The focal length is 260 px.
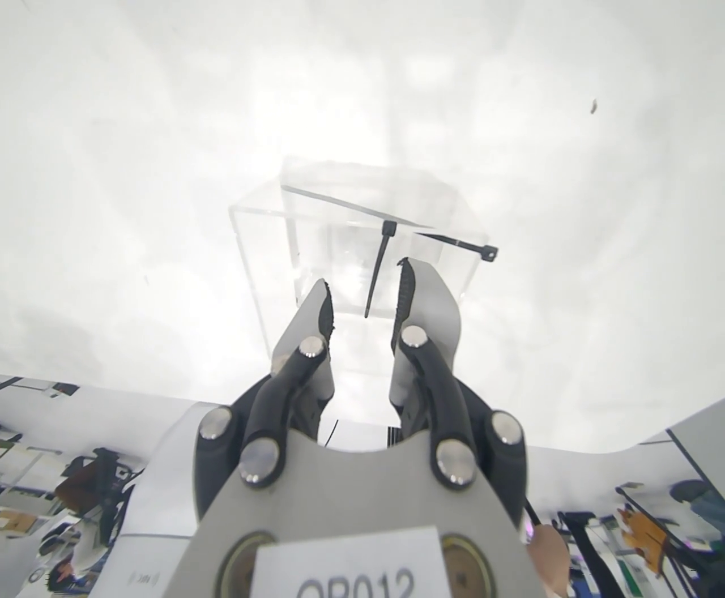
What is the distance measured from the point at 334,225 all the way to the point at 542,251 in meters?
0.109

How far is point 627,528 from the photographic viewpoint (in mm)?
2269

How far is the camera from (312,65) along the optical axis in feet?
0.309

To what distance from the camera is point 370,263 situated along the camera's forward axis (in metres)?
0.147

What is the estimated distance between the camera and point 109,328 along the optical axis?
22.0 centimetres

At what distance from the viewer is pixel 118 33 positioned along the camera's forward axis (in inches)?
3.66

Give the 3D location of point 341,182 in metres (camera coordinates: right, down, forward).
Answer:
(-0.019, -0.047, 0.120)

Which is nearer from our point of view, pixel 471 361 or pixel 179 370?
pixel 471 361

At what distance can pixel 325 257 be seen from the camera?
14.9cm

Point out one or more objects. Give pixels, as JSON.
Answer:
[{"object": "long zip tie", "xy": [459, 243]}, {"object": "clear box", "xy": [259, 267]}, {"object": "short zip tie", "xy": [379, 267]}]

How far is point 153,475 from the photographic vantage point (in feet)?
1.308

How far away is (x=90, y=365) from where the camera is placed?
26.6 centimetres

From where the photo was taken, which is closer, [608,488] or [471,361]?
[471,361]

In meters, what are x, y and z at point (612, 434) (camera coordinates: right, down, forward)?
(0.217, 0.145, 0.237)

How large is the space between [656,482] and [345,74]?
3.622 metres

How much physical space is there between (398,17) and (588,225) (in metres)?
0.117

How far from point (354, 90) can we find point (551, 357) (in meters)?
0.201

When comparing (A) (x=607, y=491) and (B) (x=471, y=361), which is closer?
(B) (x=471, y=361)
